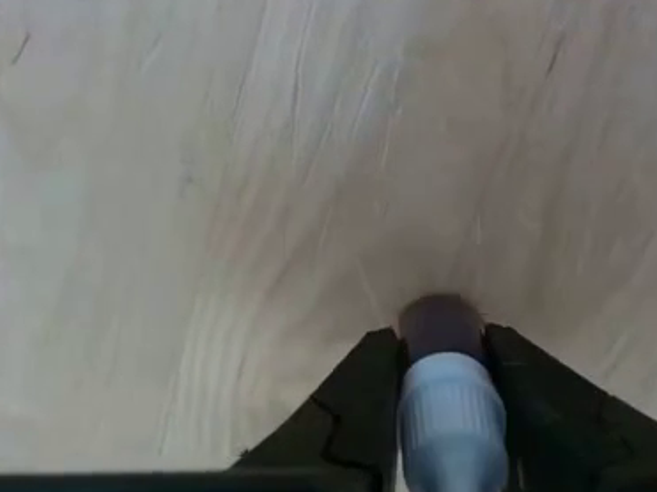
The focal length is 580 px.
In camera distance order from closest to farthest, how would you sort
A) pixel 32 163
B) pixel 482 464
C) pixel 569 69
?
pixel 482 464, pixel 569 69, pixel 32 163

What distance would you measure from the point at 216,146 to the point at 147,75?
18 millimetres

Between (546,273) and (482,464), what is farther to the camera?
(546,273)

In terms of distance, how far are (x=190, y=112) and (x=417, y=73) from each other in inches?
1.68

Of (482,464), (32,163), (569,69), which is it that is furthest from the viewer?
(32,163)

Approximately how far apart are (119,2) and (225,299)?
59 mm

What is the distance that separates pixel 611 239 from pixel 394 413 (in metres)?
0.06

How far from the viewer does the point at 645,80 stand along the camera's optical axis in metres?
0.09

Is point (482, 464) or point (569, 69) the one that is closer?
point (482, 464)

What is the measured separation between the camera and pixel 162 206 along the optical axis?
0.12 m

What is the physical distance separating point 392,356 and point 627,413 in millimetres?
35

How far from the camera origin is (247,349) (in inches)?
4.95

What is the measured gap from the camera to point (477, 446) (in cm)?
7.5

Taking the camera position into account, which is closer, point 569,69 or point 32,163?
point 569,69

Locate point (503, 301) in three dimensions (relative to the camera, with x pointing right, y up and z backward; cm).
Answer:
(3.5, -1.1, -11.2)

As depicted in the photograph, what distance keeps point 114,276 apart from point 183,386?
1.14 inches

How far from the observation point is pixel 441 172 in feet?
0.34

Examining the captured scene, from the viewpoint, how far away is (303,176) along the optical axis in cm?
11.0

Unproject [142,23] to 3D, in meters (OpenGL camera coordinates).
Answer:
(-0.033, 0.040, -0.105)

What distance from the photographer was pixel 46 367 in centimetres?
13.6

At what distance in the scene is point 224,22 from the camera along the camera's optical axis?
0.10 m

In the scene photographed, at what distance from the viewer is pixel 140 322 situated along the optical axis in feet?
0.42

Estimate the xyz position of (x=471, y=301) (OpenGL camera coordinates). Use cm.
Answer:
(2.9, -1.1, -11.3)
